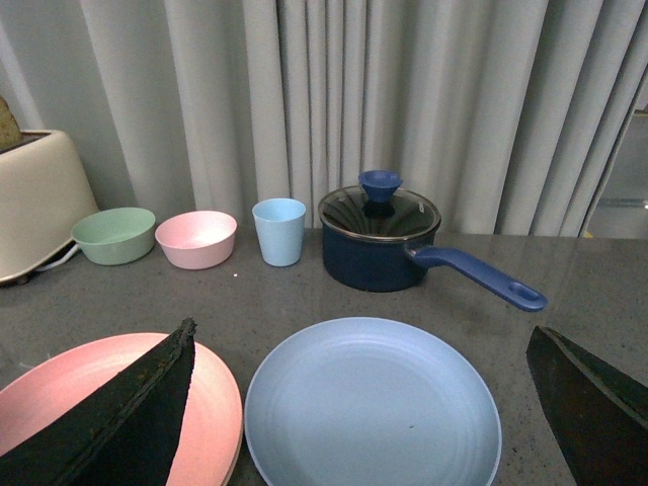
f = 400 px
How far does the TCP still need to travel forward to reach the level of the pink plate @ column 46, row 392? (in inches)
It's 6.9 in.
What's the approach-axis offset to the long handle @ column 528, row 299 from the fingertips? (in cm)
Around 22.4 cm forward.
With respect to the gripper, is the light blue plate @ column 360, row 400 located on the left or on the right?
Right for the light blue plate @ column 360, row 400.
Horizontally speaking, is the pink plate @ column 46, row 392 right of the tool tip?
No
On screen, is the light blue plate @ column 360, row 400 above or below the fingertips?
The light blue plate @ column 360, row 400 appears below the fingertips in the 2D image.
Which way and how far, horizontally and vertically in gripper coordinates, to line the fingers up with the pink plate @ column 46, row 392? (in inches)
To center the pink plate @ column 46, row 392 on the tool axis, the gripper moves 10.4 in to the left and 9.1 in down.
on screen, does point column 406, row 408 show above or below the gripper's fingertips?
Point column 406, row 408 appears below the gripper's fingertips in the image.
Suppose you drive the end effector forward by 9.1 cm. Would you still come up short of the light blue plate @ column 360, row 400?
Yes
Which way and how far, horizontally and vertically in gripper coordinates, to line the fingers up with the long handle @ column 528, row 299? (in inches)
Shift 7.1 in to the right and 6.2 in down.
